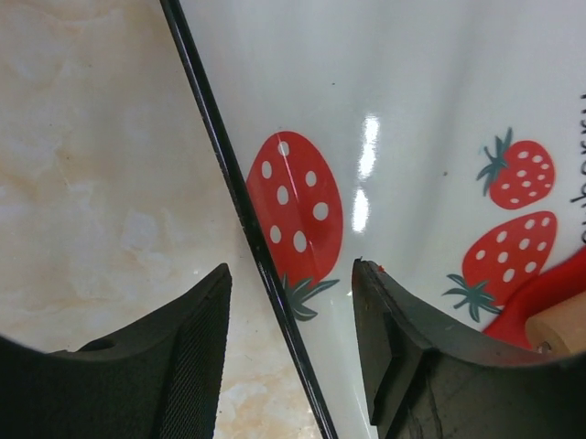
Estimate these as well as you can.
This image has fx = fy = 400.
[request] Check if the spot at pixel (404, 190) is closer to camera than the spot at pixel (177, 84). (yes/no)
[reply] No
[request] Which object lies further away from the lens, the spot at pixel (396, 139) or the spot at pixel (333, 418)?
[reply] The spot at pixel (333, 418)
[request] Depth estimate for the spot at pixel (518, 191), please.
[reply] 18.2 cm
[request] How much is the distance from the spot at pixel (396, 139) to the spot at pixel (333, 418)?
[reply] 14.7 cm
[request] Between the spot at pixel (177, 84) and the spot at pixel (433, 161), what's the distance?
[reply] 10.8 cm
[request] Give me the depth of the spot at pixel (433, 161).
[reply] 16.9 cm
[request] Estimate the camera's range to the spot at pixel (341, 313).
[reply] 18.5 cm
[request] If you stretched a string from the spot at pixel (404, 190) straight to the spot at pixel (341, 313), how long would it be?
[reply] 6.4 cm
